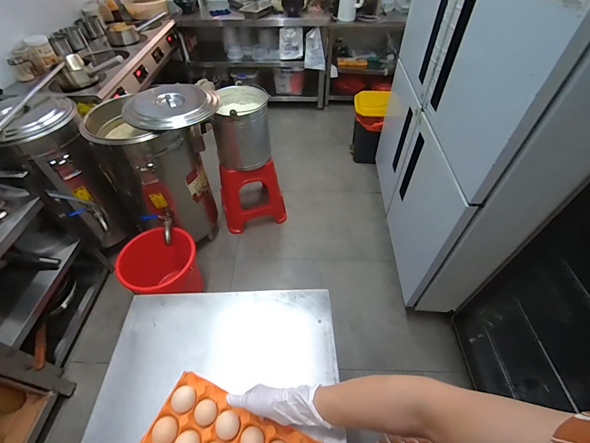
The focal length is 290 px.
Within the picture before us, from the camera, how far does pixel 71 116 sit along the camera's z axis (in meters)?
1.286

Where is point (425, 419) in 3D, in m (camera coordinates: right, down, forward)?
(0.151, 0.229, 0.331)

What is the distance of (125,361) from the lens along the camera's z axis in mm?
626

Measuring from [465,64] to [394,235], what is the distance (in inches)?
32.34

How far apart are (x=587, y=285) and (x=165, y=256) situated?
4.949 ft

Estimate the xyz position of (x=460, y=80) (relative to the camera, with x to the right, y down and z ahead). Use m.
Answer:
(0.539, -0.458, 0.928)

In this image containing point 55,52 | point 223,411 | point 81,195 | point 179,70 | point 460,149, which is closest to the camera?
point 223,411

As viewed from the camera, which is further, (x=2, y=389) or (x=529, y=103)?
(x=2, y=389)

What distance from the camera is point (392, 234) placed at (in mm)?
1514

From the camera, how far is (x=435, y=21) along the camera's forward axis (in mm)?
1133

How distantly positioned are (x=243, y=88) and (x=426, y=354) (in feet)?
5.172

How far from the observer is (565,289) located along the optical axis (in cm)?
93.5

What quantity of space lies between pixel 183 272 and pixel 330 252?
2.731 feet

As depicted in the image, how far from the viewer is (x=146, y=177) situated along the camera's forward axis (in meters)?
1.253

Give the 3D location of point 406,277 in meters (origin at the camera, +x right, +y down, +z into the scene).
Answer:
(0.532, 0.266, 1.362)

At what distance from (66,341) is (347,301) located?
1358 millimetres

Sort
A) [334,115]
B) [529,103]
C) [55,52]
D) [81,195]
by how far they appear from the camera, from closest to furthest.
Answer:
[529,103]
[81,195]
[55,52]
[334,115]

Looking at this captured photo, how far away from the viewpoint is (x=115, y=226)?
1.561m

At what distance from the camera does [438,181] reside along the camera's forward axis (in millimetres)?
1042

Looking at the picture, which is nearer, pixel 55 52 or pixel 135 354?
pixel 135 354

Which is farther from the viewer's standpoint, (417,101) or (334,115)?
(334,115)

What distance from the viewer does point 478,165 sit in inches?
31.23

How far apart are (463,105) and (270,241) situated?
3.982ft
